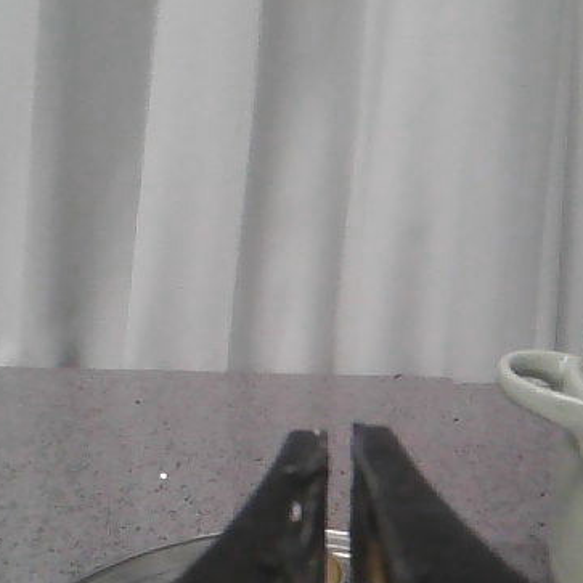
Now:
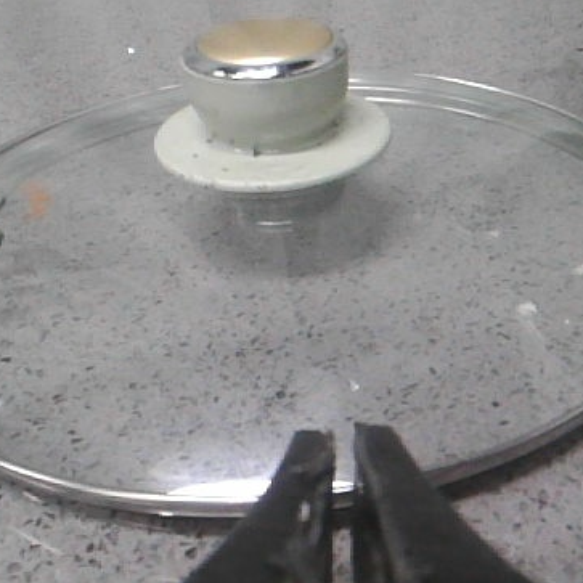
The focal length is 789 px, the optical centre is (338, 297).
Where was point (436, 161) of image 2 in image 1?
out of view
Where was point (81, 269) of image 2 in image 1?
out of view
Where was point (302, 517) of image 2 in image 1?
on the gripper
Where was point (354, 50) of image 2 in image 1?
hidden
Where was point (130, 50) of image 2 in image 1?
[162, 475]
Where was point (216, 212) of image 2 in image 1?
out of view
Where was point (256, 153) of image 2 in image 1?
out of view
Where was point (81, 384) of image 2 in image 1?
out of view
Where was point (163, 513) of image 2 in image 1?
out of view
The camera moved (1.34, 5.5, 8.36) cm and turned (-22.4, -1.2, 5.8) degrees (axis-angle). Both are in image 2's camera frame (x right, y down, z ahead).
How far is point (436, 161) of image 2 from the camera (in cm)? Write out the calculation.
Same point in image 1: out of view, so can't triangulate
Depth ≈ 29.8 cm
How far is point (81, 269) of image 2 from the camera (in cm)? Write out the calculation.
Same point in image 1: out of view, so can't triangulate
Depth ≈ 24.8 cm
